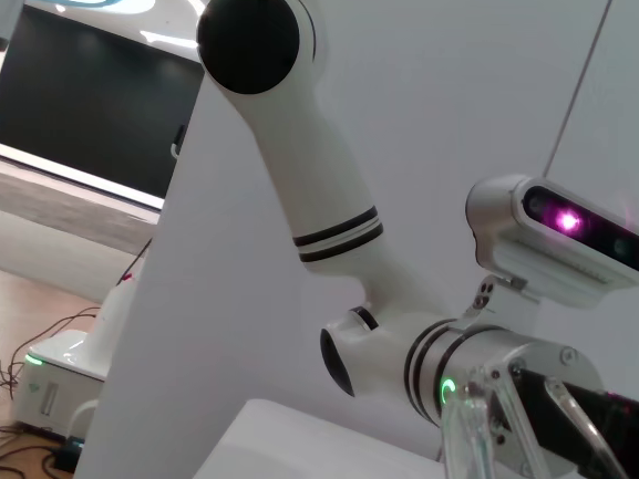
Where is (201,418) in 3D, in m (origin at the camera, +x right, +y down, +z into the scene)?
(-0.122, 0.186, 0.698)

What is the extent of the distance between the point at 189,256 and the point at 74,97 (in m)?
3.131

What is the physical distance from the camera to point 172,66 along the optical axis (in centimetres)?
346.2

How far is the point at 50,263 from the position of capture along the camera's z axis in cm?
268.3

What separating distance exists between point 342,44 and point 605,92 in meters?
0.258

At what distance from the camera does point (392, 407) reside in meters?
0.688

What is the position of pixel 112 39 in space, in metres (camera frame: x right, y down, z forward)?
(-1.055, -1.023, 3.476)

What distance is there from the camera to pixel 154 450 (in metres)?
0.703

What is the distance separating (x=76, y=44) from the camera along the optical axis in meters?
3.490

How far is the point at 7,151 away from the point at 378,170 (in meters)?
3.367

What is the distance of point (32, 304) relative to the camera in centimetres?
241.2

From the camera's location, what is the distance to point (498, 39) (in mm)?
651

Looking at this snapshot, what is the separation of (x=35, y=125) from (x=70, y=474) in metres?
2.430

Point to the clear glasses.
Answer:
(470, 447)

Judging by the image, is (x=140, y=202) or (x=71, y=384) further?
(x=140, y=202)

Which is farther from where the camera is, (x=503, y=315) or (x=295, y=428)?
(x=295, y=428)

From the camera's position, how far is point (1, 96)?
3.541 m

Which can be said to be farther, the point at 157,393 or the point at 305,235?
the point at 157,393
